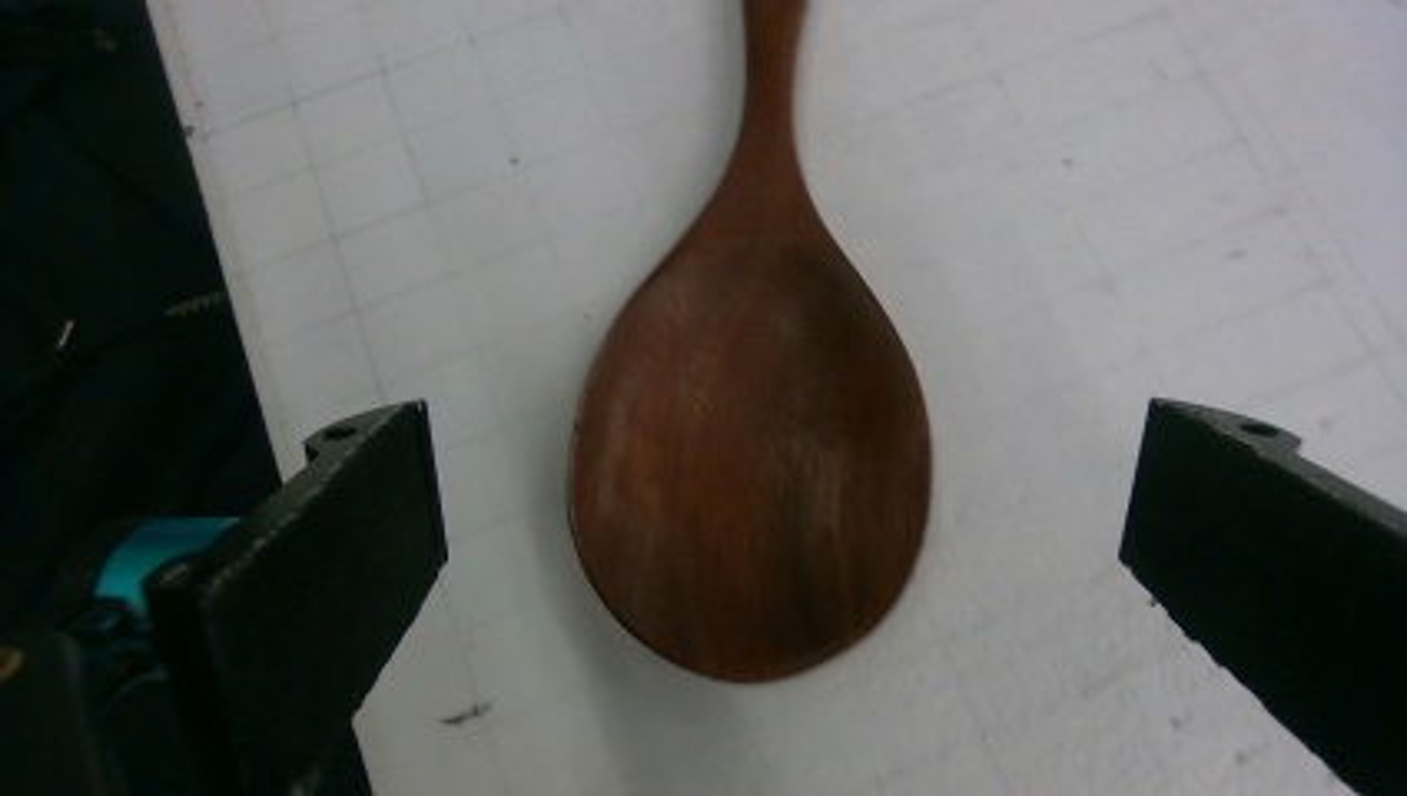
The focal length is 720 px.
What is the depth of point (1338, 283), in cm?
16.8
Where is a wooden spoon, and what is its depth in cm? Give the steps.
Position in the image: (754, 449)
Edges: (605, 341), (900, 341)
Span in pixels = 900 - 605 = 295 px
Actual span ≈ 6.1 cm
Depth = focal length * actual span / span in pixels = 720 * 6.1 / 295 = 14.9 cm
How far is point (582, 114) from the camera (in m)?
0.178
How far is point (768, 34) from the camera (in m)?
0.169
